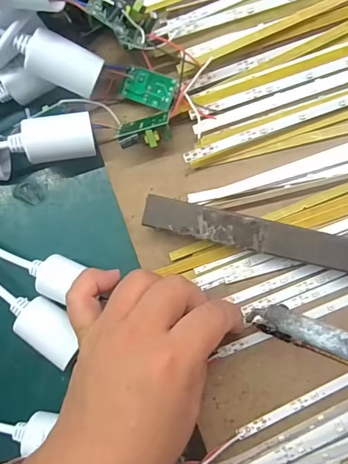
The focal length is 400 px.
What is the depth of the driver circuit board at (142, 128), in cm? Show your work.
Opposite edges: (116, 138), (169, 122)
Actual size ≈ 3.5 cm
Size in pixels = √((169 − 116)² + (138 − 122)²) = 55 px
Depth = focal length × actual size / size in pixels = 400 × 3.5 / 55 = 25.5 cm
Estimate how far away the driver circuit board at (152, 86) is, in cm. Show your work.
Opposite edges: (123, 79), (175, 97)
Actual size ≈ 3.6 cm
Size in pixels = √((175 − 123)² + (97 − 79)²) = 55 px
Depth = focal length × actual size / size in pixels = 400 × 3.6 / 55 = 26.2 cm
